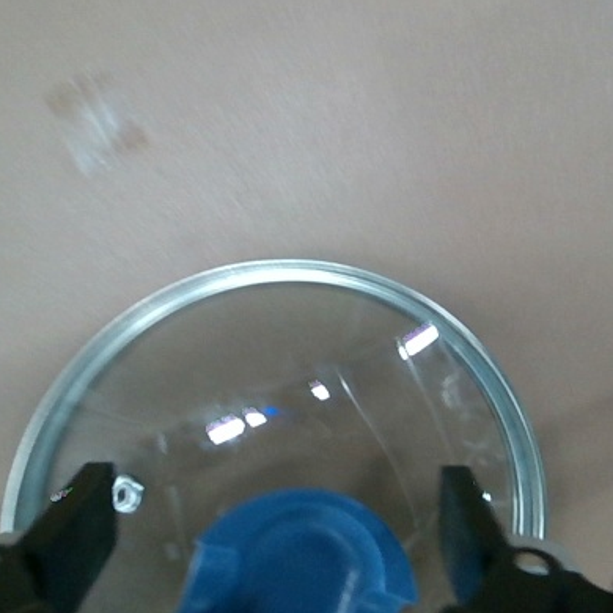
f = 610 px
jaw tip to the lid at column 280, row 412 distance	1.4 inches
